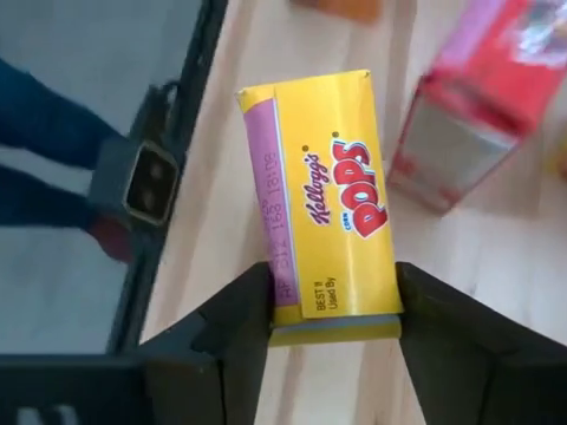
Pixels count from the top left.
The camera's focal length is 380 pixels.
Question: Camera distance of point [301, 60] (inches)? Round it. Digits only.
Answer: 11

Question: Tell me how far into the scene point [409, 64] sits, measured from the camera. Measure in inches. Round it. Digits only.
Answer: 10

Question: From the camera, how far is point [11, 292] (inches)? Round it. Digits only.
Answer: 45

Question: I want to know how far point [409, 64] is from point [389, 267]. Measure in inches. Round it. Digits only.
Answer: 8

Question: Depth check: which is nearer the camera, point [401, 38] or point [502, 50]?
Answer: point [502, 50]

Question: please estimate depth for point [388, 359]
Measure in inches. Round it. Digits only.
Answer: 9

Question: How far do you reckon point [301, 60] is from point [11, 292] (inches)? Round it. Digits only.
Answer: 49

